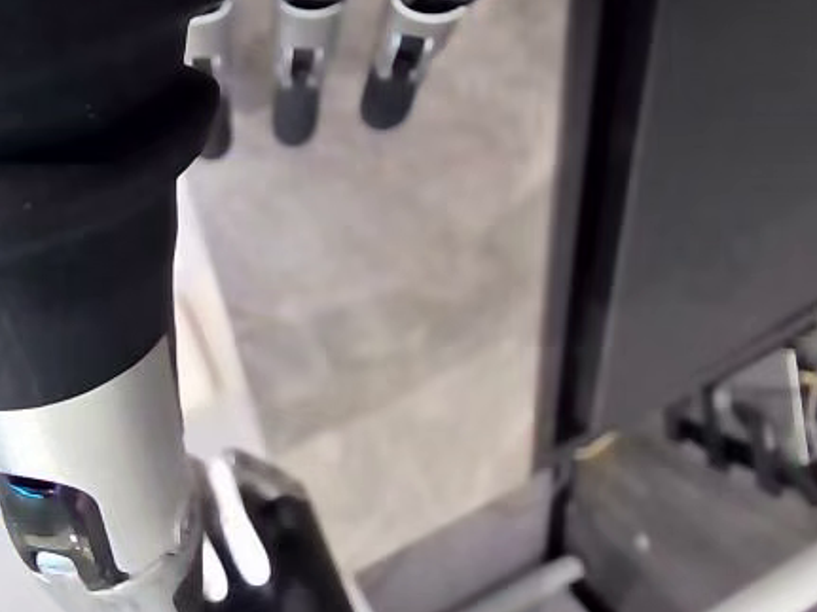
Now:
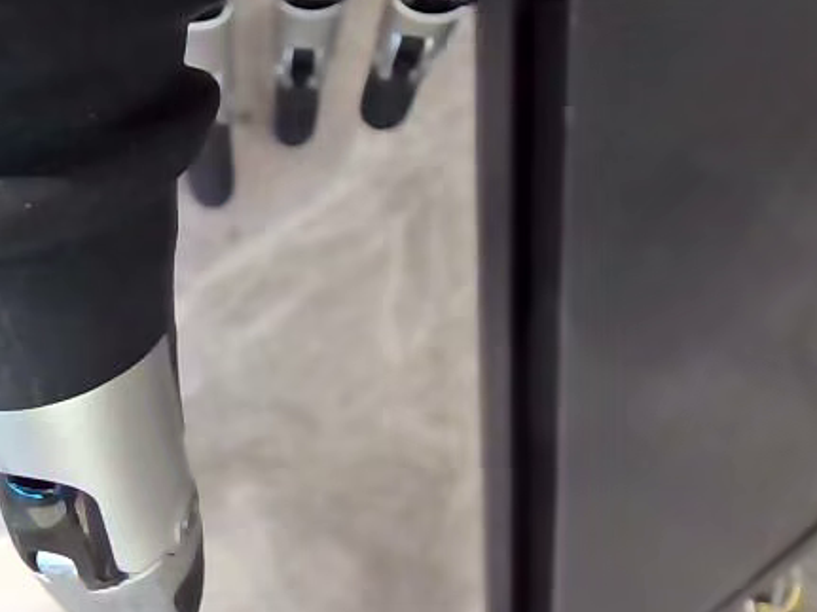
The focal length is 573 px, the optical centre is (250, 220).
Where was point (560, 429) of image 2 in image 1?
[656, 85]
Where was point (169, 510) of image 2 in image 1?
on the gripper
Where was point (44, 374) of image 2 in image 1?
on the gripper
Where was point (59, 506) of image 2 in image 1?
on the gripper
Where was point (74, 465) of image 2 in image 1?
on the gripper
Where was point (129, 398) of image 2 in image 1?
on the gripper
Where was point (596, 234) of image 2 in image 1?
out of view
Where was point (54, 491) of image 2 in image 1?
on the gripper
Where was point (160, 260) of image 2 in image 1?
on the gripper
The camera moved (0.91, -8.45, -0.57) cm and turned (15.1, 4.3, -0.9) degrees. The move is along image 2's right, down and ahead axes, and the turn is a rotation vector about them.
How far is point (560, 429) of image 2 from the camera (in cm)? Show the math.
Match in image 1: (656, 85)
Lens distortion: small
Corrected for the turn = (656, 85) rotated by (-15.1, -4.3, 0.9) degrees = (587, 247)
Parallax in y = 247 − 429 = -182 px
Pixels from centre = 247 − 220 = 27 px
Depth = (focal length × move down − pixels from centre × move ahead) / parallax = (573 × (-8.45) − 27 × (-0.57)) / (-182) = (-4841.85 − (-15.39)) / (-182) = -4826.46 / (-182) = 26.5 cm
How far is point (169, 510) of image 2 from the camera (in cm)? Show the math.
Match in image 1: it moves with the camera, so can't triangulate
Depth by eye ≈ 8.0 cm
